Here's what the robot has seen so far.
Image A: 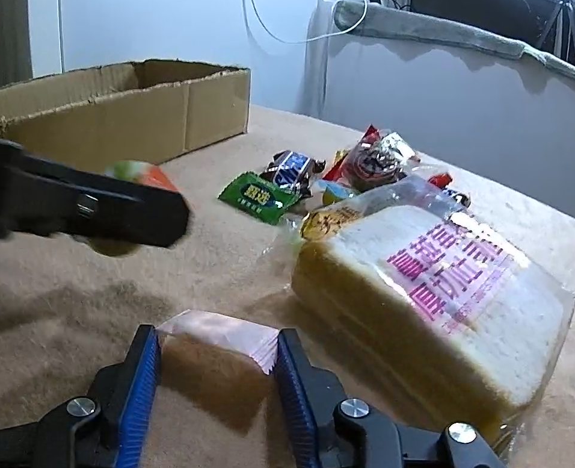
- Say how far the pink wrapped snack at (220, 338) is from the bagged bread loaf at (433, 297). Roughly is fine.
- 7 centimeters.
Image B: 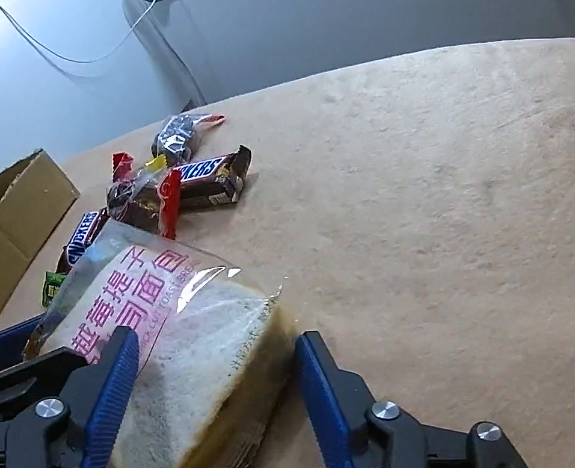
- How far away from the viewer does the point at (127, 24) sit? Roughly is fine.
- 64 centimeters.
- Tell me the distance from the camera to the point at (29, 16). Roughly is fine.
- 42 centimeters.
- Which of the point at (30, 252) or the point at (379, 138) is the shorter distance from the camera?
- The point at (379, 138).
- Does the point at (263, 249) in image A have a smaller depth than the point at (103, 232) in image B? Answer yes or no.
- No.
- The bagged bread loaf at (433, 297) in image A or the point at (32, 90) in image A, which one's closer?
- The bagged bread loaf at (433, 297) in image A.
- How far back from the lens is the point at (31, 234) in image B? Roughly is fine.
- 28 centimeters.
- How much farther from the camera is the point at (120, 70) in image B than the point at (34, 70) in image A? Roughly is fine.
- 35 centimeters.
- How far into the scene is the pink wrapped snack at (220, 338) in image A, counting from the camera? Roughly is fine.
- 12 centimeters.
